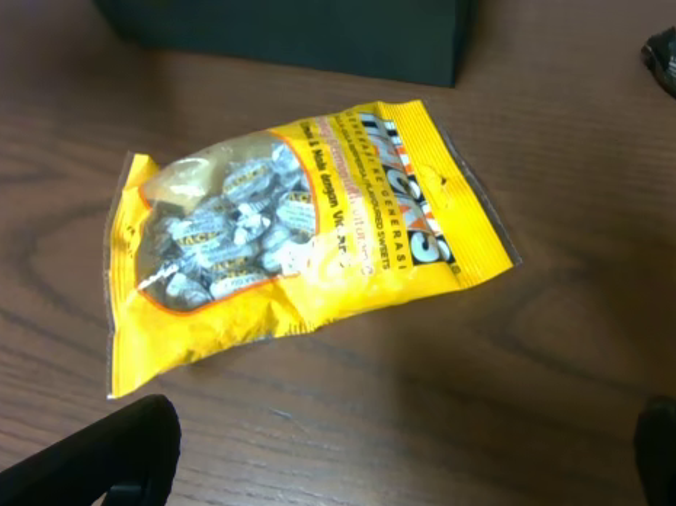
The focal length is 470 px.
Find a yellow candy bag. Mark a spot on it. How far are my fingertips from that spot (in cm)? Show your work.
Where the fingertips would meet: pixel (403, 433), depth ≈ 9.5 cm
Yellow candy bag: pixel (319, 223), depth ≈ 18.8 cm
Forward = object depth - fingertip depth = 18.8 - 9.5 = 9.3 cm
Right of the fingertips ≈ -3.4 cm
Down from the fingertips ≈ -4.9 cm
Total distance = √(forward² + right² + down²) = √(9.3² + (-3.4)² + (-4.9)²) = 11.0 cm
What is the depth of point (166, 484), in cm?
8.9
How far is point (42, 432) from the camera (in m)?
0.199
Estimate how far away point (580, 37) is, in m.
0.264
